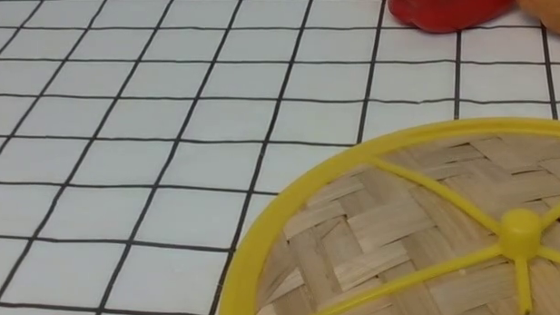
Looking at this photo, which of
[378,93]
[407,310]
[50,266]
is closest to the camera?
[407,310]

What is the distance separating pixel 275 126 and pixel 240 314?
13.5 cm

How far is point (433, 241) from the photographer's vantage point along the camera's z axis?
297mm

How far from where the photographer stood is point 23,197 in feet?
1.22

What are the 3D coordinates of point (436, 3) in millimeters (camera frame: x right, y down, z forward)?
(82, -81, 433)

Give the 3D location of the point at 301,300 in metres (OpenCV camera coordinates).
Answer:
(0.008, 0.050, 0.284)

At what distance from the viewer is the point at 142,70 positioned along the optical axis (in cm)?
44.7

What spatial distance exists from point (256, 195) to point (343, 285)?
8.5 cm

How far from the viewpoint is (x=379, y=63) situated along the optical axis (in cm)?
43.2

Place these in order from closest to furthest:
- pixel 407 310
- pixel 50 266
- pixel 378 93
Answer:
pixel 407 310 → pixel 50 266 → pixel 378 93

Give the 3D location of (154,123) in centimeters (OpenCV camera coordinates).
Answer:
(-6.3, -1.7, 40.9)

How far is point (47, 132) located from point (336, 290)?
19.4 cm

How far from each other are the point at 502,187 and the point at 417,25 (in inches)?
6.05

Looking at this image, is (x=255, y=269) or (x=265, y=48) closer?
(x=255, y=269)

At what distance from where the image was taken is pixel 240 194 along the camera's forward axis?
361mm

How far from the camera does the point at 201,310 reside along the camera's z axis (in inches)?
12.26

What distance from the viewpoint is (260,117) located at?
15.91 inches

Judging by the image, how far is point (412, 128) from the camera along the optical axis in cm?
35.9

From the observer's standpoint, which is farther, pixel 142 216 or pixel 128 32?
pixel 128 32

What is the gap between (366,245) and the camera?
0.30 meters
